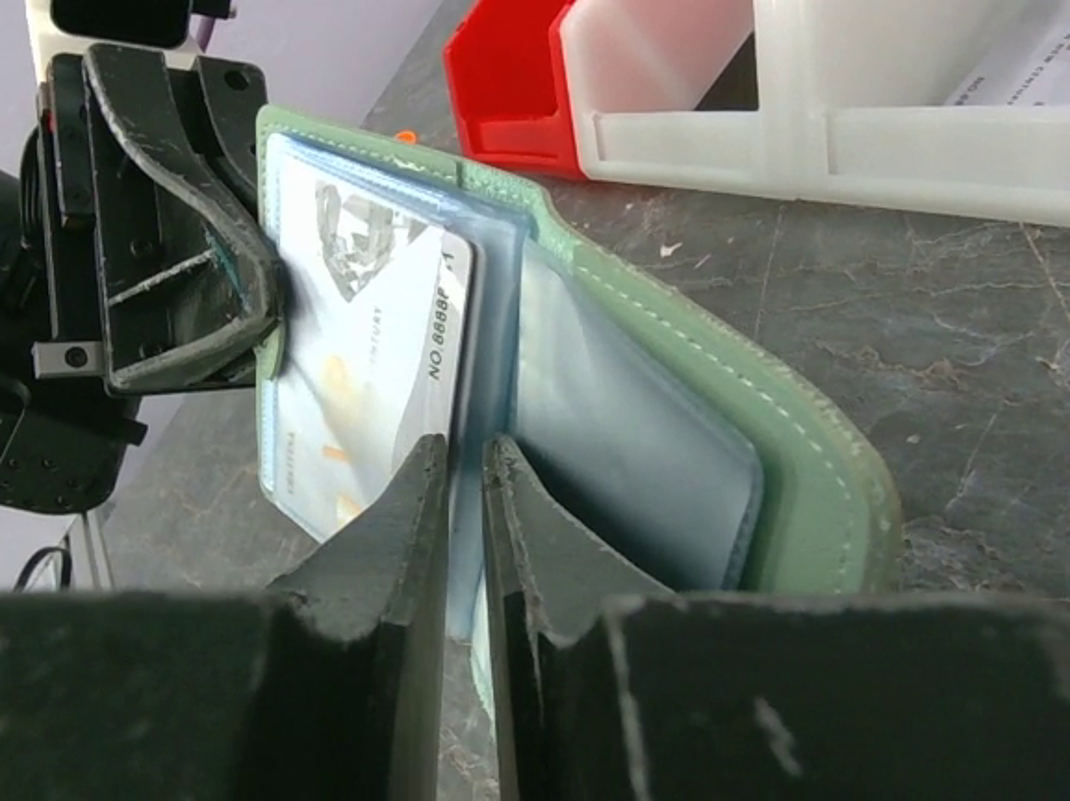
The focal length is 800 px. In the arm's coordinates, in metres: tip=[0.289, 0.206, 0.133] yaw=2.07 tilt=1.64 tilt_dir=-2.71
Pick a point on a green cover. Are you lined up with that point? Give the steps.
Green cover: pixel (829, 540)
Spot straight below the gripper: (465, 448)
Error right in the image ~ 0.055 m
Error up in the image ~ -0.040 m
Image right, in the arm's axes = (cos(yaw), sin(yaw)) = (cos(2.07), sin(2.07)) = (-0.479, 0.878)
Image up, in the arm's axes = (-sin(yaw), cos(yaw)) = (-0.878, -0.479)
Move = error right * image right + error up * image up = 0.055 * (-0.479, 0.878) + (-0.040) * (-0.878, -0.479) = (0.009, 0.067) m
Target = tip + move = (0.289, 0.206) + (0.009, 0.067) = (0.298, 0.273) m
Distance to move = sqrt(0.009**2 + 0.067**2) = 0.068 m
Lined up (within 0.02 m)? 0.068 >= 0.02, so no
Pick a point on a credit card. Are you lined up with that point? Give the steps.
Credit card: pixel (360, 392)
Spot straight below the gripper: (465, 448)
Error right in the image ~ -0.017 m
Error up in the image ~ 0.016 m
Image right, in the arm's axes = (cos(yaw), sin(yaw)) = (cos(2.07), sin(2.07)) = (-0.479, 0.878)
Image up, in the arm's axes = (-sin(yaw), cos(yaw)) = (-0.878, -0.479)
Move = error right * image right + error up * image up = -0.017 * (-0.479, 0.878) + 0.016 * (-0.878, -0.479) = (-0.006, -0.023) m
Target = tip + move = (0.289, 0.206) + (-0.006, -0.023) = (0.283, 0.183) m
Distance to move = sqrt((-0.006)**2 + (-0.023)**2) = 0.024 m
Lined up (within 0.02 m)? 0.024 >= 0.02, so no
